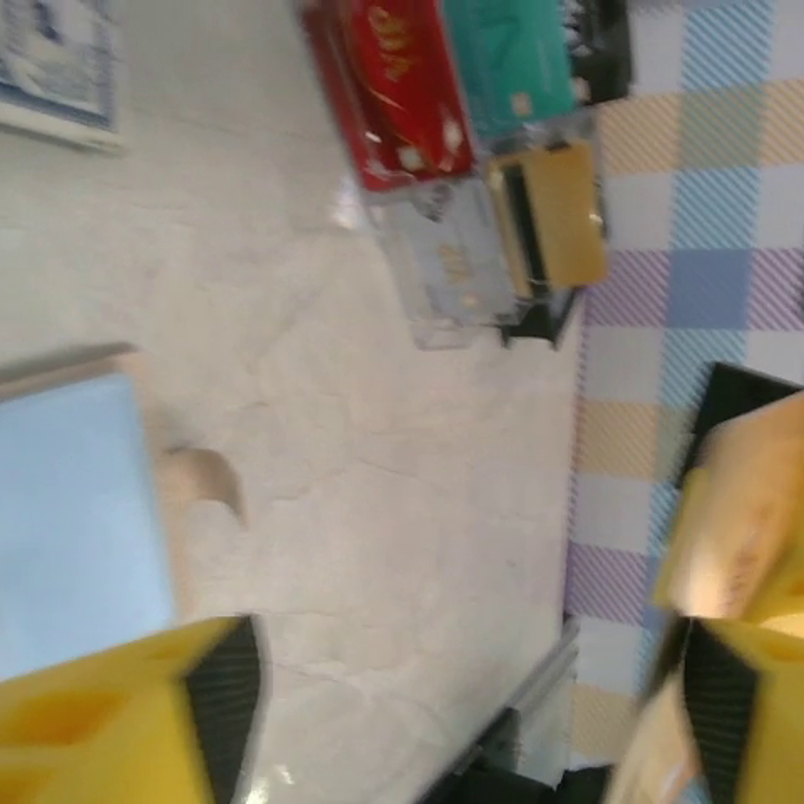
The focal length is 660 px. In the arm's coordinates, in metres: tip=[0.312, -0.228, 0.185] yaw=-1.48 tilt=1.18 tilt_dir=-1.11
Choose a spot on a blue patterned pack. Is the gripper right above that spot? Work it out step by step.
Blue patterned pack: at (24, 59)
Going straight down, the gripper lands: left of the image
Offset right in the image ≈ 0.036 m
Offset up in the image ≈ 0.117 m
Image right, in the arm's axes = (cos(yaw), sin(yaw)) = (cos(-1.48), sin(-1.48)) = (0.091, -0.996)
Image up, in the arm's axes = (-sin(yaw), cos(yaw)) = (0.996, 0.091)
Move = offset right × image right + offset up × image up = 0.036 × (0.091, -0.996) + 0.117 × (0.996, 0.091) = (0.120, -0.025) m
New position = tip + move = (0.312, -0.228) + (0.120, -0.025) = (0.432, -0.253) m
Length of the move = √(0.120² + (-0.025)²) = 0.123 m
Lined up (within 0.02 m)? 0.123 ≥ 0.02, so no
